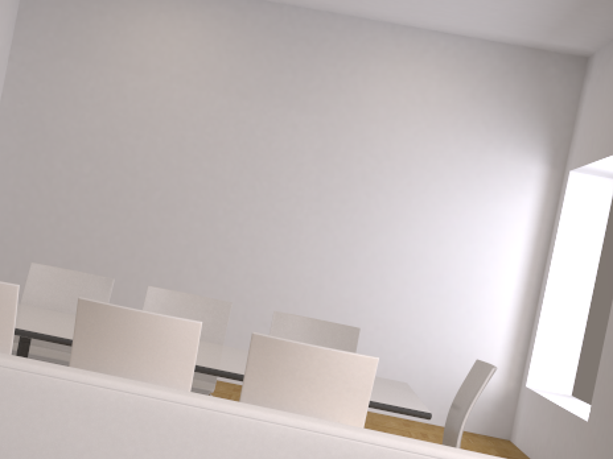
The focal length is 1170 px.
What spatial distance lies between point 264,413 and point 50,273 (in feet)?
12.8

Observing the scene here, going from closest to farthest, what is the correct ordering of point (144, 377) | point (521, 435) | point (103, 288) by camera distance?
point (144, 377)
point (103, 288)
point (521, 435)

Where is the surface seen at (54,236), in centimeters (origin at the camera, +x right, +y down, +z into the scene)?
(-234, 7, 1074)

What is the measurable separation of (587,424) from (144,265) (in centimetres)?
440

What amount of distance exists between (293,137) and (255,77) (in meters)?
0.66

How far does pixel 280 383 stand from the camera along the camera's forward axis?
431 centimetres

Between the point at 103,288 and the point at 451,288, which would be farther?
the point at 451,288

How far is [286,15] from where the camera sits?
10.8 metres

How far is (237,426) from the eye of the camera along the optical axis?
8.67 feet

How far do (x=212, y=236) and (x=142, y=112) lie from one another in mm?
1317

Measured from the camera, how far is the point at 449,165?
35.3 ft

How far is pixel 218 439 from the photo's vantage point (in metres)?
2.63

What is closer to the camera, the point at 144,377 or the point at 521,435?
the point at 144,377

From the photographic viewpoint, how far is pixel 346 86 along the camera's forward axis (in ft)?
35.3

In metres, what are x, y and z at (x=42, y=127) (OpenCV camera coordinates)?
(-2.45, -0.95, 10.77)

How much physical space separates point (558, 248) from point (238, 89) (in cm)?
319

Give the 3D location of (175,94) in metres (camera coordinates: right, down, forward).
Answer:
(-1.21, -1.24, 10.77)

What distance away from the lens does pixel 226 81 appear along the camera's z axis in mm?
10773

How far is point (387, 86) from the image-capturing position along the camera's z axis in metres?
10.8

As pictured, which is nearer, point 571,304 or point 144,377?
point 144,377

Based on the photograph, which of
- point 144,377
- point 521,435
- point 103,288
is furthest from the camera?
point 521,435

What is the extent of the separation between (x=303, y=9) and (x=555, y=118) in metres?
2.47

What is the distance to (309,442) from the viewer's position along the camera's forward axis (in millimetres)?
2642
